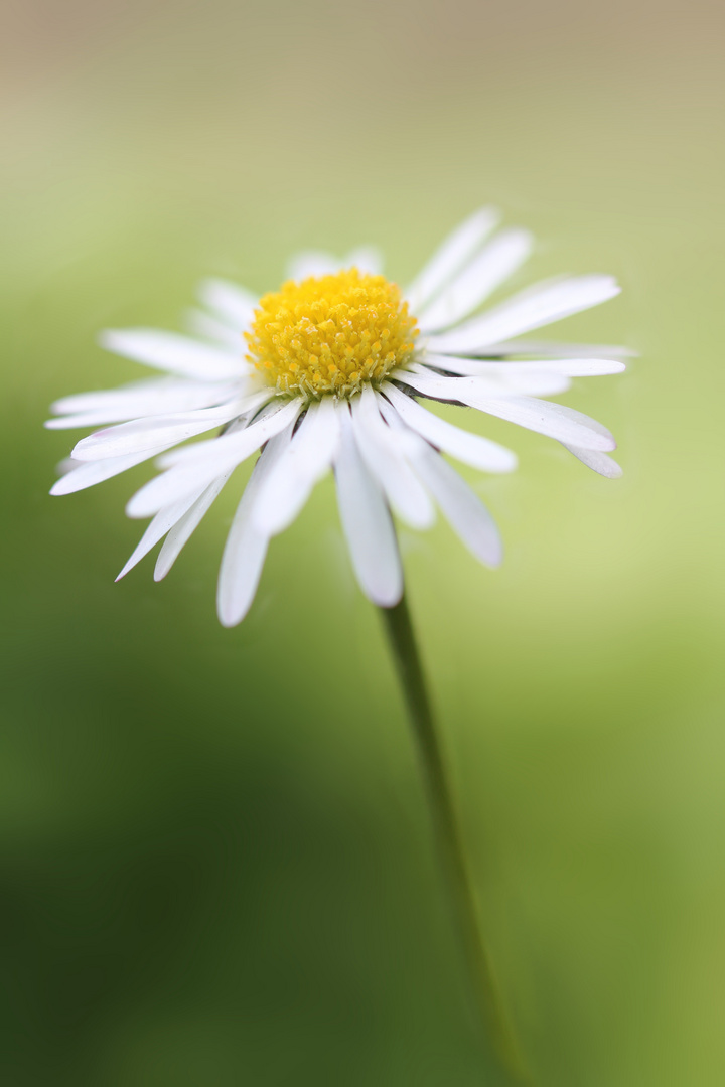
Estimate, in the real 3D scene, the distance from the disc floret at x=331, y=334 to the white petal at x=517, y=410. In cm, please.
0.9
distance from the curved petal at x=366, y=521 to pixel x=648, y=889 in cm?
3.3
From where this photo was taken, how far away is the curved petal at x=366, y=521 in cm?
4.0
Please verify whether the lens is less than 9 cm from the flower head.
yes
